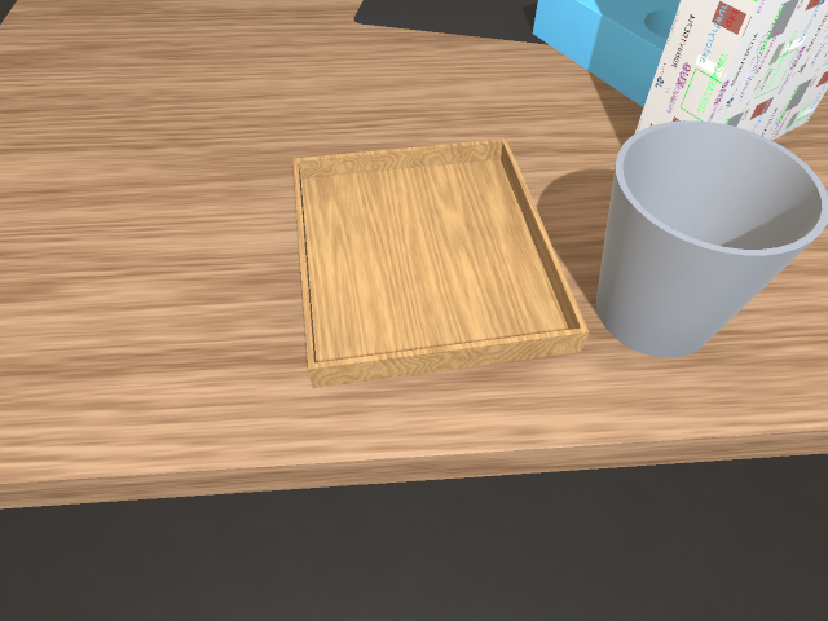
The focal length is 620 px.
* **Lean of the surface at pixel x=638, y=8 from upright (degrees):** 90
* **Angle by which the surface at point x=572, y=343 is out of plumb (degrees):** 0
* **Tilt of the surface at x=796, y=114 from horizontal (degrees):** 90
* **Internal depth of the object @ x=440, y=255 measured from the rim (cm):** 1.3
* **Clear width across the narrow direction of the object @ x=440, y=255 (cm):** 12.4
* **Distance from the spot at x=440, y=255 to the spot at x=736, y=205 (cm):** 14.6
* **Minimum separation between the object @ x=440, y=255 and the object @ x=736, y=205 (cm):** 1.4
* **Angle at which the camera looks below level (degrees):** 52
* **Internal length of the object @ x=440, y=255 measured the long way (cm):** 14.4
